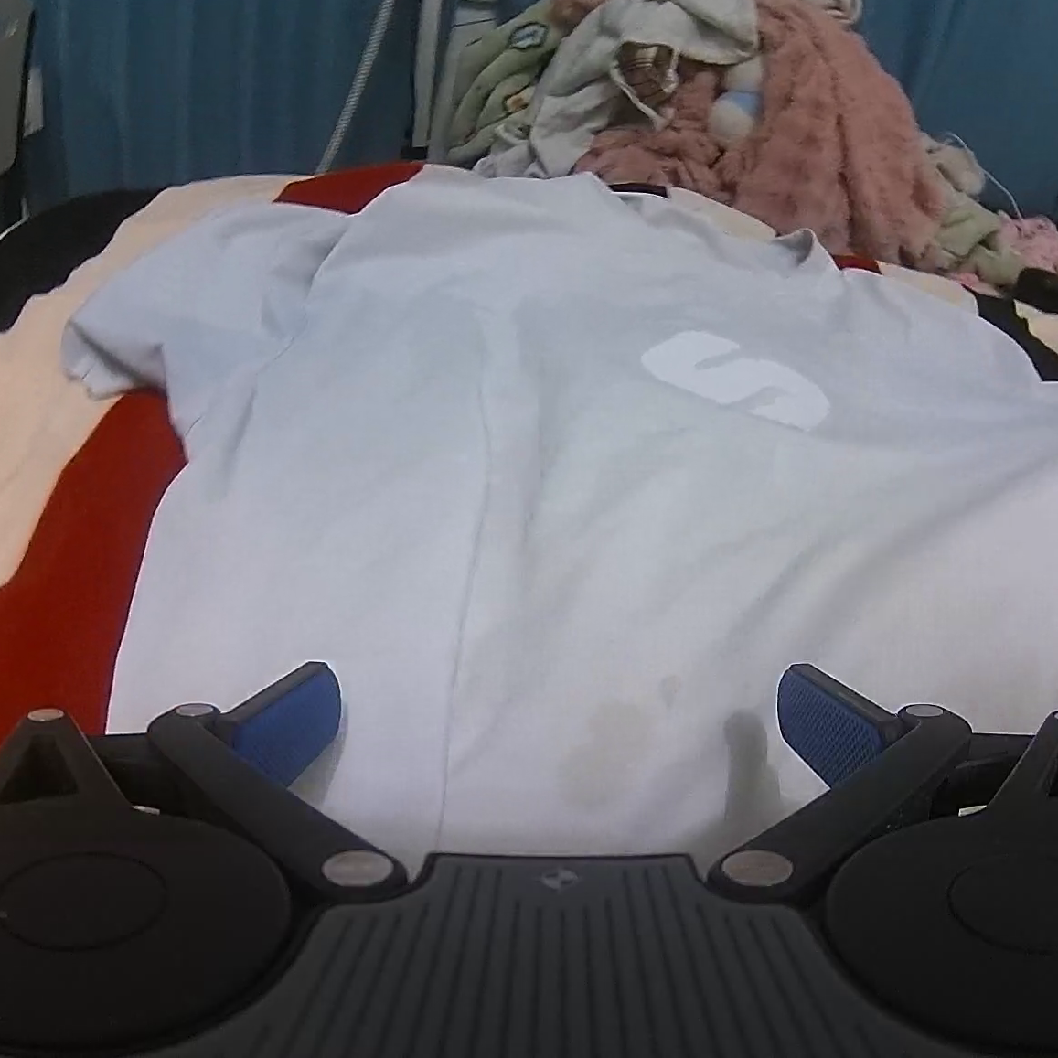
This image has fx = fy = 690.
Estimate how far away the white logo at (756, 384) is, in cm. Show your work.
Physical size ≈ 9.7 cm
Edge pixels: (657, 345), (828, 413)
Size in the image = √((828 - 657)² + (413 - 345)²) = 184 px
Depth = focal length · physical size / size in the image = 690 · 9.7 / 184 = 36.4 cm
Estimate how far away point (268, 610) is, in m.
0.202
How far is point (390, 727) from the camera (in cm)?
18.1
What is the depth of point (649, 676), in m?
0.203
